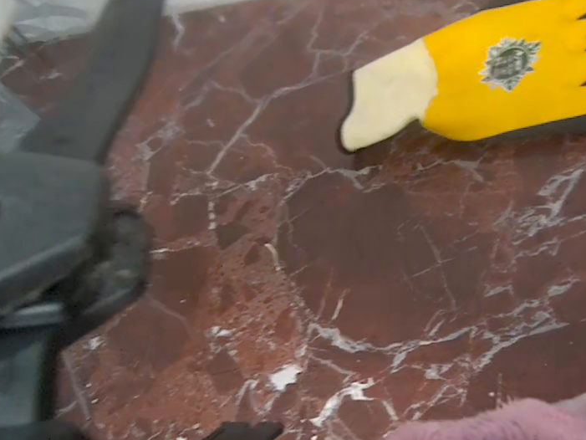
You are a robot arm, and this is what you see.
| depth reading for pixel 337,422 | 321 millimeters. |
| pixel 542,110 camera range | 347 millimeters. |
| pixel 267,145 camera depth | 484 millimeters. |
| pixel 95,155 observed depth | 116 millimeters. |
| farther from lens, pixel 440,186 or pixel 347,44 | Pixel 347,44. |
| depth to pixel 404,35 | 478 millimeters. |
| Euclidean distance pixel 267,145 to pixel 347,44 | 112 millimeters. |
